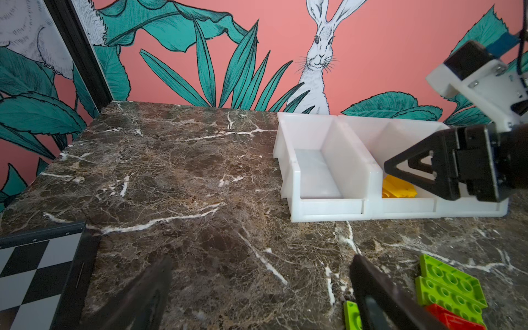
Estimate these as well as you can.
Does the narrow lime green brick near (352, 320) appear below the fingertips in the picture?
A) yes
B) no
A) yes
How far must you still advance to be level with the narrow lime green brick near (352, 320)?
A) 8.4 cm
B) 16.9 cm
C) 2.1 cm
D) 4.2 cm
D) 4.2 cm
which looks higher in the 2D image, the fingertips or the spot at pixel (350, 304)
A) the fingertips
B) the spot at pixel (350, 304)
A) the fingertips
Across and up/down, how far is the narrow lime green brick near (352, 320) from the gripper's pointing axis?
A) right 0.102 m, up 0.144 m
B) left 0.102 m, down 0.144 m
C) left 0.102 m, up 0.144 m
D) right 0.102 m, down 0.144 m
D) right 0.102 m, down 0.144 m
